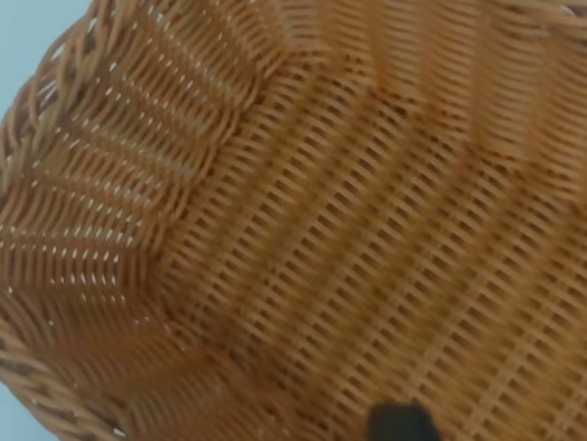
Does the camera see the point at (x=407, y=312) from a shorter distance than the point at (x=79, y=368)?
No
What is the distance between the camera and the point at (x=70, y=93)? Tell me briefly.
Looks like 0.324 metres.
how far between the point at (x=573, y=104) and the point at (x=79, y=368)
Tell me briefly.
Straight line: 0.186 metres.
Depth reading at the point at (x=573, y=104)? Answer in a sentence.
It's 0.321 metres away.
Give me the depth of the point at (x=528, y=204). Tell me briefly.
Approximately 0.363 metres.
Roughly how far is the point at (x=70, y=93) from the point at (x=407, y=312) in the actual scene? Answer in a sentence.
I'd say 0.150 metres.
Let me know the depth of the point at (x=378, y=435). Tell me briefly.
0.114 metres.
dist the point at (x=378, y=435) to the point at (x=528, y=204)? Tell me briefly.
Around 0.263 metres.
